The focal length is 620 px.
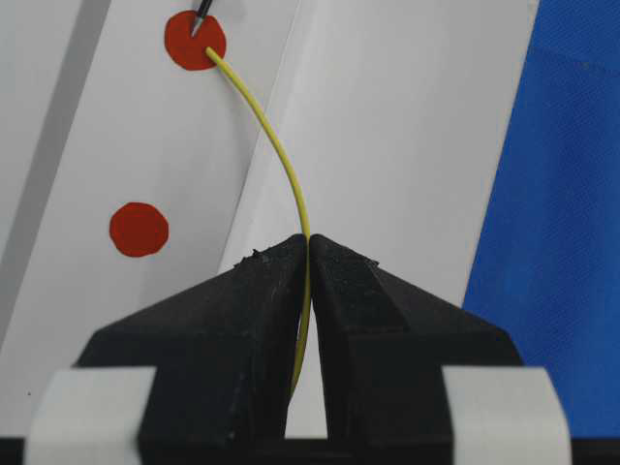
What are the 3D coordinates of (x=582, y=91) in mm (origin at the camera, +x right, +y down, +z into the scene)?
(106, -51, 229)

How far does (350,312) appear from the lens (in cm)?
9.3

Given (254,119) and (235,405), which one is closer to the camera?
(235,405)

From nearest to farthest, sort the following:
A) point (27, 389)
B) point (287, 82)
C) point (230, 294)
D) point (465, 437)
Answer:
point (465, 437) → point (230, 294) → point (27, 389) → point (287, 82)

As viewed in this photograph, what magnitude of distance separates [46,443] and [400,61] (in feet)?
0.608

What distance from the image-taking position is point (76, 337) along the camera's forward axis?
0.588 feet

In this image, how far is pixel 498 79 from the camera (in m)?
0.223

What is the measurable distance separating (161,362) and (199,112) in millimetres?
123

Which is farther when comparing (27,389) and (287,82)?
(287,82)

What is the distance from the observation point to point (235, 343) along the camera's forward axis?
7.4 centimetres

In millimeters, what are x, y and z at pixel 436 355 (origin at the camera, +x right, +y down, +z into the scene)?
(16, 15, 73)

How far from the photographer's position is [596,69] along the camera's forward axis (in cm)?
23.0

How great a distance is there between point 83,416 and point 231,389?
1.6 cm

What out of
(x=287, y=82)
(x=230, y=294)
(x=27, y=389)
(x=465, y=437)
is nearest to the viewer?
(x=465, y=437)

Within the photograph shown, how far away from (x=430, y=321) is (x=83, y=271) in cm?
12.4

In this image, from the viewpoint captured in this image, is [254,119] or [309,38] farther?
[309,38]

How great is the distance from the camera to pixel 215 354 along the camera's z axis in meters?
0.072

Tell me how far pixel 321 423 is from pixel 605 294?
0.116m

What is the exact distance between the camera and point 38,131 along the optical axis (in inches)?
7.70

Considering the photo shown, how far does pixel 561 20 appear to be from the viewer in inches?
8.97

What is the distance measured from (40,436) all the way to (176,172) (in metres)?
0.125

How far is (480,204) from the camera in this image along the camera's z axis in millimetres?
221

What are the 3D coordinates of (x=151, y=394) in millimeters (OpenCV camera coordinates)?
(-16, 18, 67)
